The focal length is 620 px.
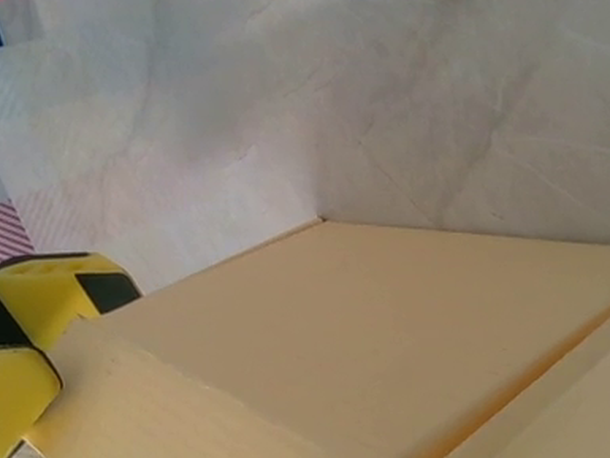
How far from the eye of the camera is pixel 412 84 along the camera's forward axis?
0.197m

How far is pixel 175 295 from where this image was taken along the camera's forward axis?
0.198 m

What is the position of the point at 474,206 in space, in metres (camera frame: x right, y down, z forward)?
(0.053, -0.007, 0.195)

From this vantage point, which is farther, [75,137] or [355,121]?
[75,137]

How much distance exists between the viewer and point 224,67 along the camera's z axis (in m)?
0.275

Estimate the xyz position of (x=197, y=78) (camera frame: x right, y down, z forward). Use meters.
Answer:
(-0.049, -0.069, 0.296)

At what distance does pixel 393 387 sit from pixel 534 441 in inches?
1.09

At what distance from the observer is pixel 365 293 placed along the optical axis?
172 millimetres

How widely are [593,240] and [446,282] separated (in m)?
0.042

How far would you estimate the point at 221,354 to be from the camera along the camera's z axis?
0.149m

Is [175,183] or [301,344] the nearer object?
[301,344]

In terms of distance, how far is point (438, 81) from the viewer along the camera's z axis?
0.189m

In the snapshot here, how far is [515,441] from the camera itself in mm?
100

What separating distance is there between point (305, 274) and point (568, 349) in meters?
0.094

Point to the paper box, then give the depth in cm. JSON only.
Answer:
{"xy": [431, 335], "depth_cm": 13.7}

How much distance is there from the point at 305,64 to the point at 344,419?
154 mm

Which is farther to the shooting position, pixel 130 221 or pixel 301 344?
pixel 130 221

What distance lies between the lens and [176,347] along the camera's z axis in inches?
6.19
